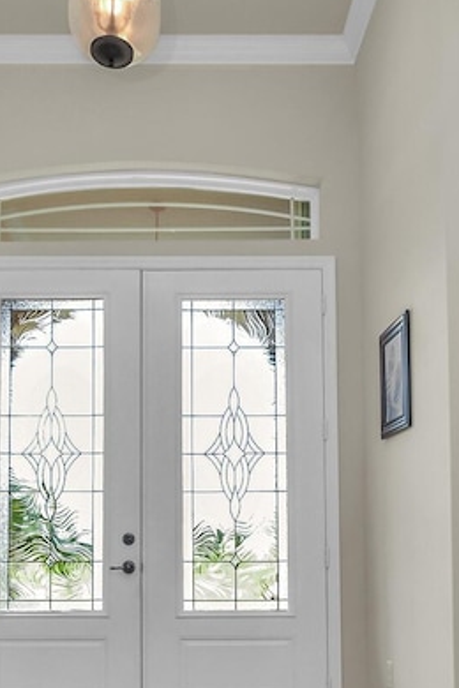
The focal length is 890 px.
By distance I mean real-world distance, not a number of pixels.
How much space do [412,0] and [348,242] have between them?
3.84 ft

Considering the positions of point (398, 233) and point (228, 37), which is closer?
point (398, 233)

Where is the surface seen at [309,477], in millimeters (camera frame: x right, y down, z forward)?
(386, 649, 4277)

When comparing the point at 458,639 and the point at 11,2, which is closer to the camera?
the point at 458,639

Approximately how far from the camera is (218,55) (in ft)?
15.4

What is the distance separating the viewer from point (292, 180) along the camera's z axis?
4693mm

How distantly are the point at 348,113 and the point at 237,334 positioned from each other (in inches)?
48.2

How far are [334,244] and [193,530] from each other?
1.56 m

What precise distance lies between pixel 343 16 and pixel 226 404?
6.18 ft

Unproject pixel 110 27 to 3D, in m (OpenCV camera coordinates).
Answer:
(-0.37, -0.94, 2.96)

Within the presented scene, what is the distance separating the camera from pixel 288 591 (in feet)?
13.6

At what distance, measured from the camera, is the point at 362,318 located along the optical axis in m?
4.44

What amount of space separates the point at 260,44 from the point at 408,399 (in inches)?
82.4

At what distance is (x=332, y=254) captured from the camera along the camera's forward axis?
457cm

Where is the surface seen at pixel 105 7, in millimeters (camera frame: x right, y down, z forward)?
(-385, -996, 2953)

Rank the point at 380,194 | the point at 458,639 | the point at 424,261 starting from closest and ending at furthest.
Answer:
the point at 458,639, the point at 424,261, the point at 380,194

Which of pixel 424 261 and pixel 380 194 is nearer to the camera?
pixel 424 261

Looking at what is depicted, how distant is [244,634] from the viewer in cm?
409

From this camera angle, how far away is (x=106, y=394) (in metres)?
4.31

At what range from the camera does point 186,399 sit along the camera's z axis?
4341mm

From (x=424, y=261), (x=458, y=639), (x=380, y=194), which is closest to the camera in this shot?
(x=458, y=639)

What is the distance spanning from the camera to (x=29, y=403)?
14.1ft

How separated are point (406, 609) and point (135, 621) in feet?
4.35
